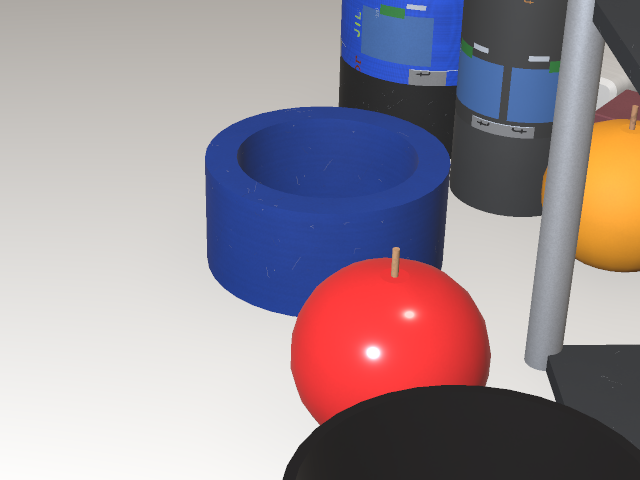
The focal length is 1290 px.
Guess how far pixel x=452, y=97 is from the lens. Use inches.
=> around 24.9 inches
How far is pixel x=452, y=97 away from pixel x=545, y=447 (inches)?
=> around 13.0 inches
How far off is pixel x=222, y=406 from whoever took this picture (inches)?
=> around 18.4 inches
